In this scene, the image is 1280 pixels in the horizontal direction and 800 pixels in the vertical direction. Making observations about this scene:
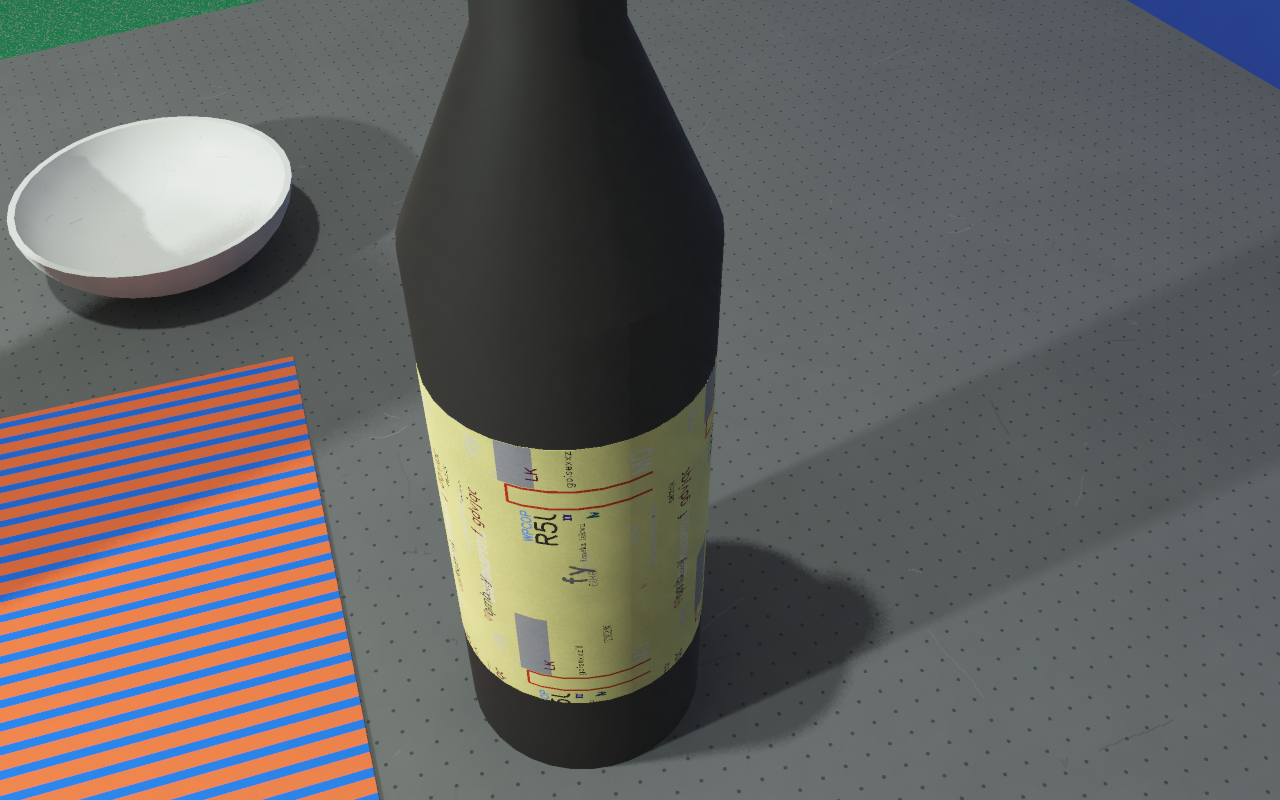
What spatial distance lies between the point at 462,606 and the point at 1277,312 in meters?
0.396

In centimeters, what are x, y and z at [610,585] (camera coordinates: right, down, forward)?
(-0.8, 4.9, 32.0)

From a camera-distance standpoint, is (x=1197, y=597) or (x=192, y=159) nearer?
(x=1197, y=597)

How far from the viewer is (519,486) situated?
29.1cm

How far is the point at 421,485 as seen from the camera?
47.1 centimetres

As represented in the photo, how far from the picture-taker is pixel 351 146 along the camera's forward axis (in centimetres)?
63.6

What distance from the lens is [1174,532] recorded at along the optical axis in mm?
454

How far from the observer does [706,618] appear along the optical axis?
427 mm

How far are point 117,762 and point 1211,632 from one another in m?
0.369

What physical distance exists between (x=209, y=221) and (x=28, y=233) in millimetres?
79

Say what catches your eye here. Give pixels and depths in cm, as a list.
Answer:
- bowl (152, 206): 59.2 cm

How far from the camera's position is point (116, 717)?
399 mm

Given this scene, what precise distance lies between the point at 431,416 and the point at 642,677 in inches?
4.33

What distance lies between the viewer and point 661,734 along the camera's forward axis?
39.0 cm

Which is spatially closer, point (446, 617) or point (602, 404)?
point (602, 404)

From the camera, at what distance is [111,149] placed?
23.15 inches

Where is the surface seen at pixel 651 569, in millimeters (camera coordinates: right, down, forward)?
(3, 45, 323)

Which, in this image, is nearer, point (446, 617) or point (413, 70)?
point (446, 617)
